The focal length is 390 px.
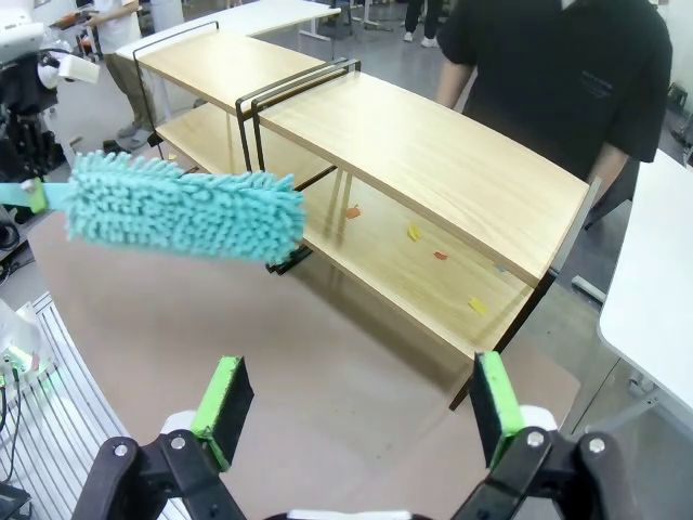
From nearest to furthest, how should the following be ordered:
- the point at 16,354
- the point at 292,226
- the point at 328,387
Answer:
1. the point at 292,226
2. the point at 328,387
3. the point at 16,354

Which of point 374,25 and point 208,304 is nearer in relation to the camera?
point 208,304

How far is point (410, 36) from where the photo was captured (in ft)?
11.46

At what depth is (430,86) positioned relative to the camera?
2.83 m

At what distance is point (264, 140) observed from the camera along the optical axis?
0.74 metres

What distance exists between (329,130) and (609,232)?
205.0cm

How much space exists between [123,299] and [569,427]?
4.774 feet

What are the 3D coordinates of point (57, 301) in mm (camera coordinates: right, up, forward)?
(-614, -72, 669)

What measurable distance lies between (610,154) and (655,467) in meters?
1.33

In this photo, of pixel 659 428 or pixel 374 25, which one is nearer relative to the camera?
pixel 659 428

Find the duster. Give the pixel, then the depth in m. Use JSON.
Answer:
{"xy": [179, 207], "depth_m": 0.393}

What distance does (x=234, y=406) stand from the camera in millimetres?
120

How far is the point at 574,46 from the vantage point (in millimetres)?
521

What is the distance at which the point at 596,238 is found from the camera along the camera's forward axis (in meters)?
1.82

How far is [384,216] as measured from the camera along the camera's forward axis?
627mm

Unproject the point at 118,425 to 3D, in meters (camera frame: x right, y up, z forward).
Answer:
(-0.461, -0.318, 0.651)

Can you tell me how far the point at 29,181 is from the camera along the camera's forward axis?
0.34 meters

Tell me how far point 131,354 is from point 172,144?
43.5 centimetres
